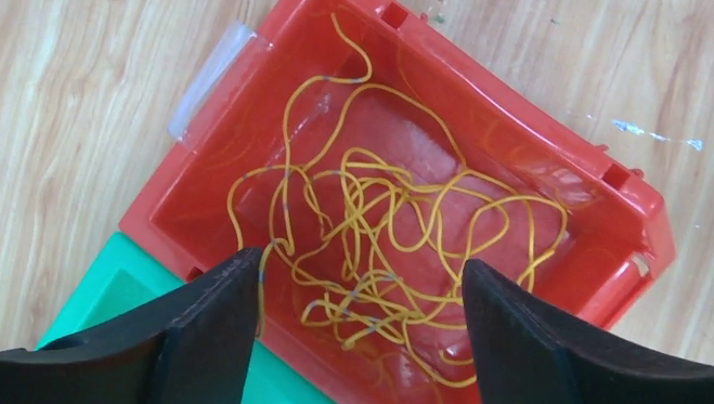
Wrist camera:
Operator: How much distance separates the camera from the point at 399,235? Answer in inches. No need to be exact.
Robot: It's 9 in away.
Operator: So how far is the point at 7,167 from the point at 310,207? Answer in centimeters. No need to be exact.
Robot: It's about 17 cm.
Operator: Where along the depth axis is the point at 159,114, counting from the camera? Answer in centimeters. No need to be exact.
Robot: The depth is 24 cm.
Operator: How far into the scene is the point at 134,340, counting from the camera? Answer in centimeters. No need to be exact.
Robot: Its depth is about 8 cm.
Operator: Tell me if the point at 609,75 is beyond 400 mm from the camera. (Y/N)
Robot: N.
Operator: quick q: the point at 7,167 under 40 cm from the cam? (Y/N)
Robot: Y.
